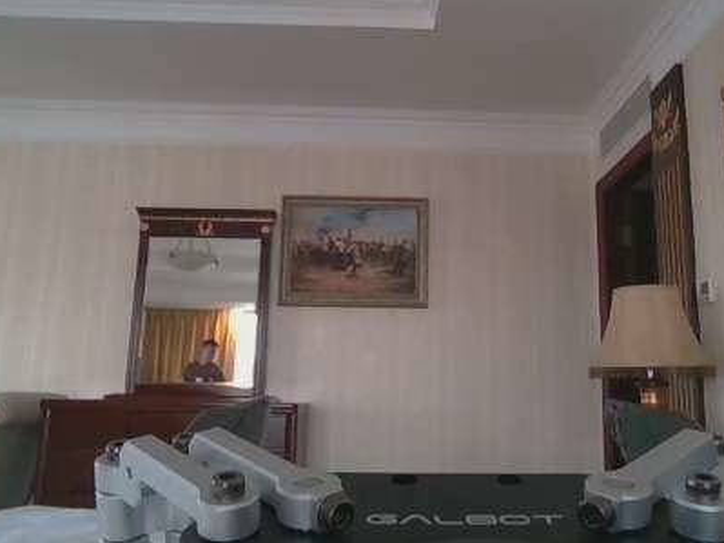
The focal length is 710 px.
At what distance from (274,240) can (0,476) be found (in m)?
1.678

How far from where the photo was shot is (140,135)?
399.4 cm

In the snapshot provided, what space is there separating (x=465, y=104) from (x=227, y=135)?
4.353ft

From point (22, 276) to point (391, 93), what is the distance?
7.183ft

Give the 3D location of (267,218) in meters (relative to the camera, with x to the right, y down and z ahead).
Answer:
(-0.497, -0.285, 3.833)

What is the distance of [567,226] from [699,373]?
1591mm

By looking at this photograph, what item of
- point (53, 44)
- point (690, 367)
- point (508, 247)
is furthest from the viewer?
point (508, 247)

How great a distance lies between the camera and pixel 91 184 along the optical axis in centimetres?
396.6

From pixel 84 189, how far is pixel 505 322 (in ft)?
7.877

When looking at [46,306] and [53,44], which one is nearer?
[53,44]

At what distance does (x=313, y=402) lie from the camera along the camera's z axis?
3742mm

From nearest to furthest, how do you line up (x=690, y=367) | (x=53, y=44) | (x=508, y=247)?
(x=690, y=367)
(x=53, y=44)
(x=508, y=247)

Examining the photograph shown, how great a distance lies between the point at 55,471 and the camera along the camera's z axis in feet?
10.700

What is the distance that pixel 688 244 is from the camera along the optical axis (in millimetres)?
2655

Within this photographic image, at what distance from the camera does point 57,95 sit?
3.889 m

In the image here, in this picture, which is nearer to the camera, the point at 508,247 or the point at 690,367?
the point at 690,367

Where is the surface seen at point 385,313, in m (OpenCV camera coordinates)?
(0.132, 0.220, 3.812)

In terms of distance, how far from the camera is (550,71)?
133.73 inches

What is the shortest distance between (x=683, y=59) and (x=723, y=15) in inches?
13.23

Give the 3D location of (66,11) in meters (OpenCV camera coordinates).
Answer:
(-1.257, -1.110, 3.061)

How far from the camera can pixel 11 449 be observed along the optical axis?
327.7 centimetres

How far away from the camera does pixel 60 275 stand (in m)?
3.885
